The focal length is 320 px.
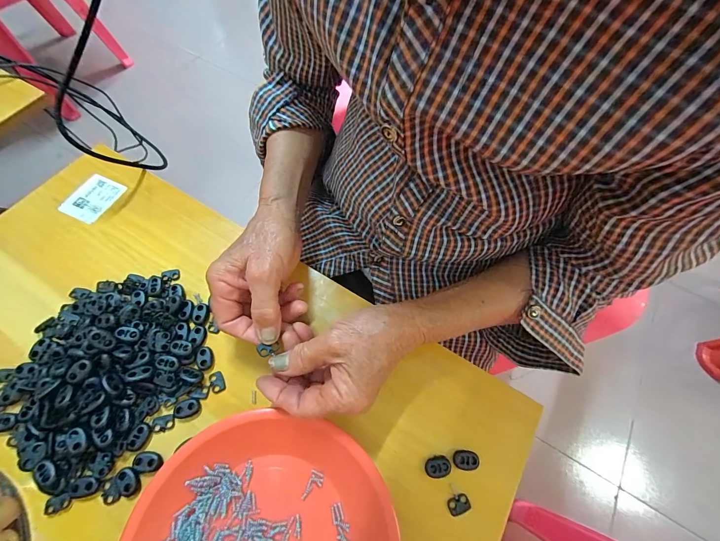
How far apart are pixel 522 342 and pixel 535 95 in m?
0.274

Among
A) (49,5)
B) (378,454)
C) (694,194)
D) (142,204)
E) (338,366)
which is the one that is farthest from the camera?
(49,5)

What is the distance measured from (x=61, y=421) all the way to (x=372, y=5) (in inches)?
15.01

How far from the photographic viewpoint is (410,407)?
0.957ft

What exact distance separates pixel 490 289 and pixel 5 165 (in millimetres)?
1320

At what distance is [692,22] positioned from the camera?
0.121 metres

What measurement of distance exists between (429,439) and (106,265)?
373mm

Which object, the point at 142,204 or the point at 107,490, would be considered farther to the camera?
the point at 142,204

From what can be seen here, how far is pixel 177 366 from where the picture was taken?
28.8 centimetres

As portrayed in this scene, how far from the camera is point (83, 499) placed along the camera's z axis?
9.91 inches

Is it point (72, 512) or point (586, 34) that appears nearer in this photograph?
point (586, 34)

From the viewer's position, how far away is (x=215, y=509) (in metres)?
0.249

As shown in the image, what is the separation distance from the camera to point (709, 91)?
12.3cm

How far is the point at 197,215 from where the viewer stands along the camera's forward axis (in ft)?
1.236

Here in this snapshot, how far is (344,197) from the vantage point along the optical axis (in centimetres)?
33.5

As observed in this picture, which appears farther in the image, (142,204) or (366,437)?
(142,204)

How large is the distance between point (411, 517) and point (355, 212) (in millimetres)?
277

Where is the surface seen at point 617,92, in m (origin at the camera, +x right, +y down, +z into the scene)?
(0.115, -0.080, 0.142)

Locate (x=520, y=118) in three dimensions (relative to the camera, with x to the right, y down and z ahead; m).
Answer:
(0.084, -0.080, 0.167)

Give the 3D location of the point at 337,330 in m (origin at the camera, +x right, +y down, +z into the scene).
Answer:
(-0.018, 0.047, 0.247)

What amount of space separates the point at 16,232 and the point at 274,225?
0.315 meters

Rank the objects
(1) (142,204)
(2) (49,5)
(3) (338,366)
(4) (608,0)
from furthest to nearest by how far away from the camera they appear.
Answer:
(2) (49,5) → (1) (142,204) → (3) (338,366) → (4) (608,0)

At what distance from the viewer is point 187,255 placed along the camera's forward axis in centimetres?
35.1
